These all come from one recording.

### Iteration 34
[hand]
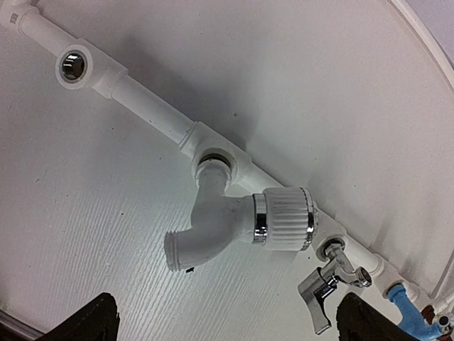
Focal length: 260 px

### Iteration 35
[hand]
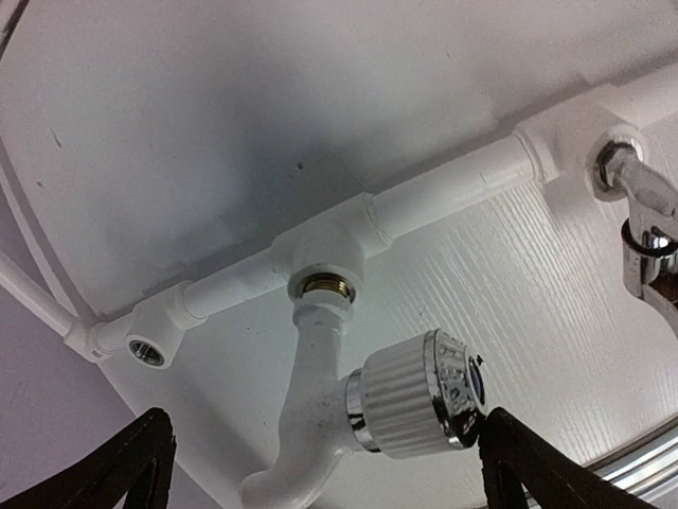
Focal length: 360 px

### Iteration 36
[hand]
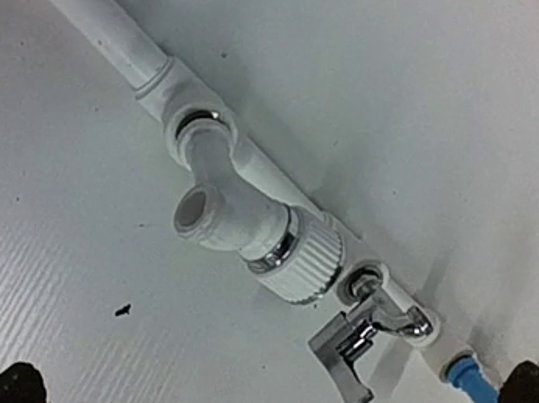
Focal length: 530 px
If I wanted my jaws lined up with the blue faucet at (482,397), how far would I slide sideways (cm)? Right by 15.7 cm
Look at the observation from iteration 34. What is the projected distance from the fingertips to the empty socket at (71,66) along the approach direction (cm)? 13.0 cm
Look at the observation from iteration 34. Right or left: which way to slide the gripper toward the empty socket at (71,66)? Left
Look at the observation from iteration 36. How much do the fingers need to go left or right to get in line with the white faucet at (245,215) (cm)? Left by 1.2 cm
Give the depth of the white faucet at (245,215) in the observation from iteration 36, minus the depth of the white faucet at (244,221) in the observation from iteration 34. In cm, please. 5.1 cm
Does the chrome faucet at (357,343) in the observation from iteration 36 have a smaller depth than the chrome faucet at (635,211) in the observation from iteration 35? No
